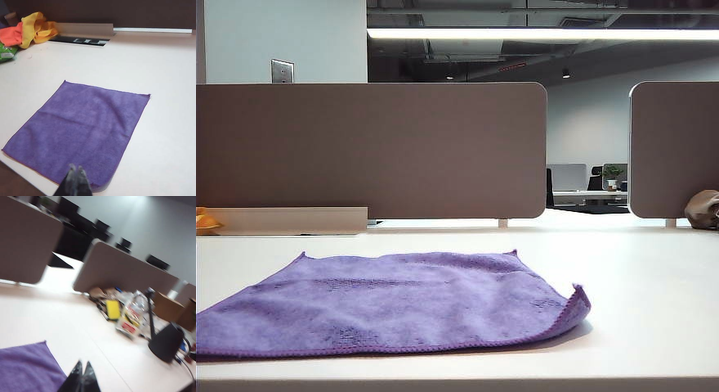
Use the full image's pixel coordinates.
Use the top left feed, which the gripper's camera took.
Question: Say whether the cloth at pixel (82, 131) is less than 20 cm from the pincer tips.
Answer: No

